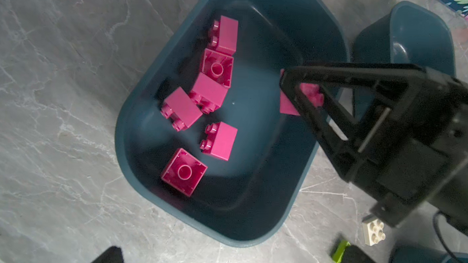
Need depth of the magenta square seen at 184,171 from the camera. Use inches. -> 8.5 inches.
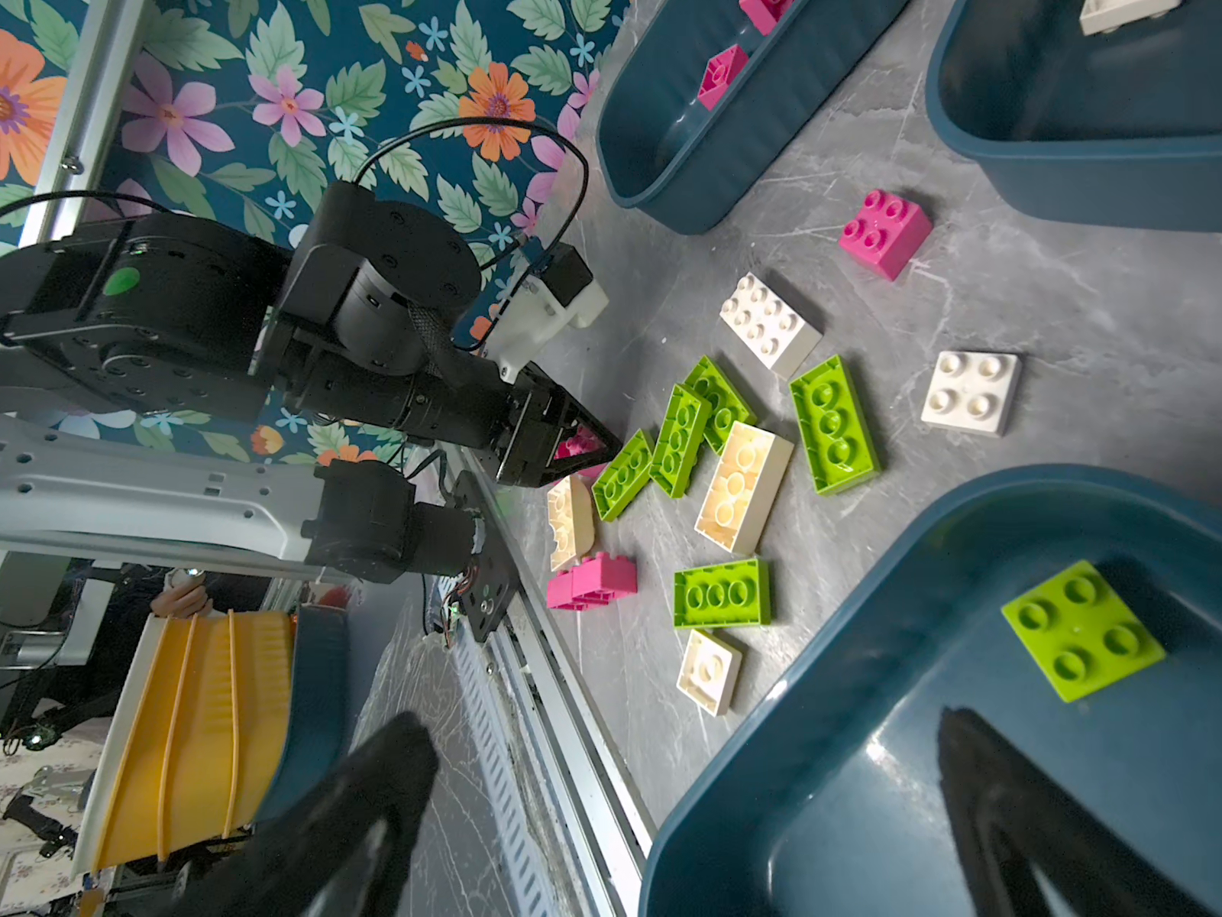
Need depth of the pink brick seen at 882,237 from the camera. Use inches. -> 10.1 inches.
